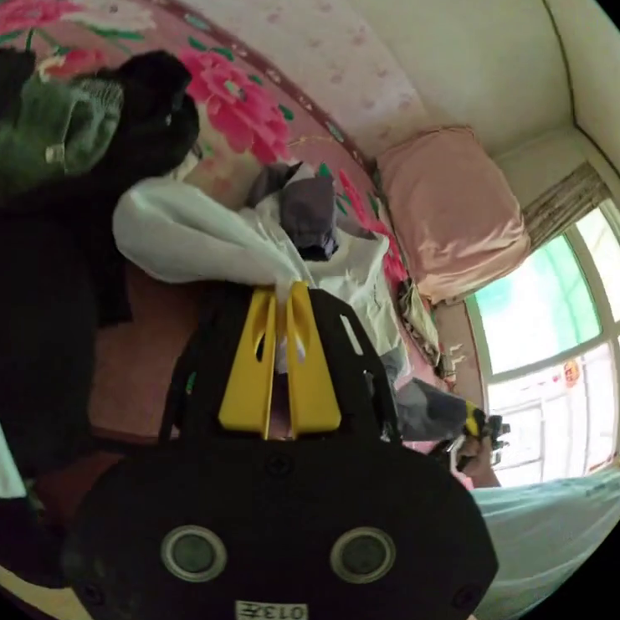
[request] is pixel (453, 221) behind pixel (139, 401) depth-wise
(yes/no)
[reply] Yes
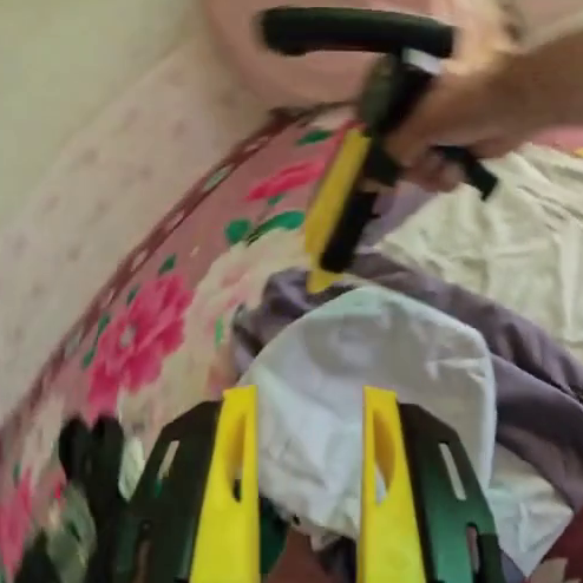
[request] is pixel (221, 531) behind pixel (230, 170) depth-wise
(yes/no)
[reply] No
